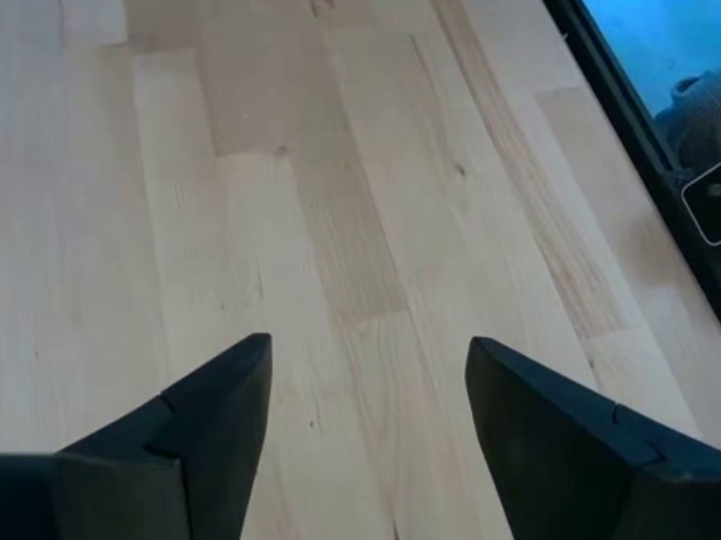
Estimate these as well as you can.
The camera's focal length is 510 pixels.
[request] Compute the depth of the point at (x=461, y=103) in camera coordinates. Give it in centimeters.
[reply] 37.6
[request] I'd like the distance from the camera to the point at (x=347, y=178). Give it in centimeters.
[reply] 34.1
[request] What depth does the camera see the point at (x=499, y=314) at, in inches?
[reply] 12.5
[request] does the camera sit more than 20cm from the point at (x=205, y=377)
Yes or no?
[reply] No.
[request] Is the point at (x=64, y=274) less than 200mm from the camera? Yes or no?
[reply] No.
